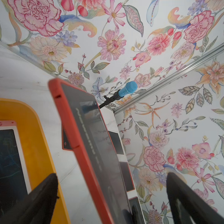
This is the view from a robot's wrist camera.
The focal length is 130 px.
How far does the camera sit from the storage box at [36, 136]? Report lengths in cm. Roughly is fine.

32

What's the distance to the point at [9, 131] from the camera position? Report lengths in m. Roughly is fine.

0.32

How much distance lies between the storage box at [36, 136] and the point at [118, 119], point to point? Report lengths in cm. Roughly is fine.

77

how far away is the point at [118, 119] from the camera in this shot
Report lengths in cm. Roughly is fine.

105

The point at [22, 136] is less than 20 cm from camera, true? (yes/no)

No.

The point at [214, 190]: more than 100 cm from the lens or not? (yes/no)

No.

